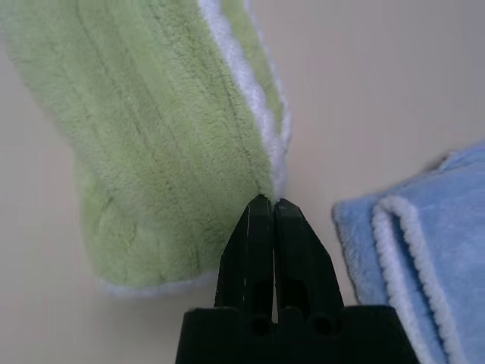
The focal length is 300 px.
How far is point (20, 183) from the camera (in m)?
0.14
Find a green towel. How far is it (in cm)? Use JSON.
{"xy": [161, 90], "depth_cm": 14.7}
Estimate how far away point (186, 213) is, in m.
0.15
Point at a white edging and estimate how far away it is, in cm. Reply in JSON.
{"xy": [261, 111], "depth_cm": 15.3}
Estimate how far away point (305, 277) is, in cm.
8.2
